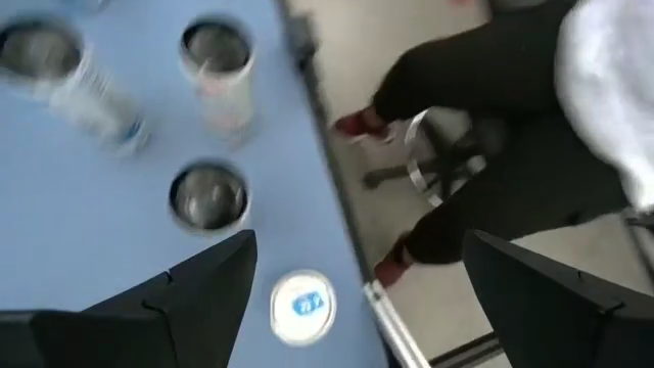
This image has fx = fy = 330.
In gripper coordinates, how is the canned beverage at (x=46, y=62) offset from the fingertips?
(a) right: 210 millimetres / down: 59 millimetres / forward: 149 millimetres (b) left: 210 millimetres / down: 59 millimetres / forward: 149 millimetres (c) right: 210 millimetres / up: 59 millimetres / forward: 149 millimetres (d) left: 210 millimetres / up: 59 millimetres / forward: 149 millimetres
(d) left: 210 millimetres / up: 59 millimetres / forward: 149 millimetres
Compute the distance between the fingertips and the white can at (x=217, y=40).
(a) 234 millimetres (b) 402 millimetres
(a) 234 millimetres
